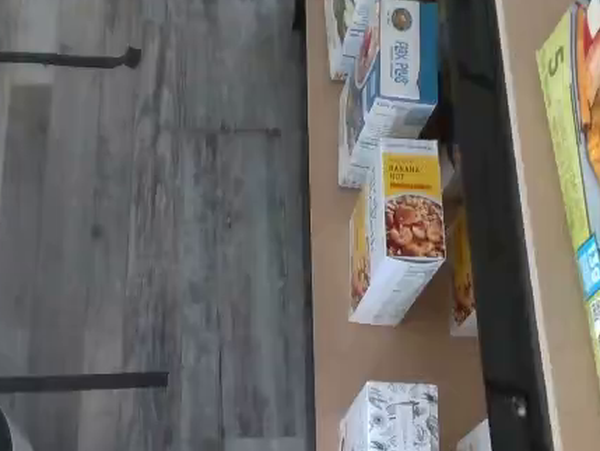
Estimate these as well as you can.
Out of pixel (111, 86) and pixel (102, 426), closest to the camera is pixel (102, 426).
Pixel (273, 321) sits 1009 mm from the camera.
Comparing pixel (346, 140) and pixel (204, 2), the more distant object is pixel (204, 2).
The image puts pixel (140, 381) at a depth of 974 mm.
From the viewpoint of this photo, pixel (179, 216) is 1054 mm away.
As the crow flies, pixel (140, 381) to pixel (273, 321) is 173 mm.
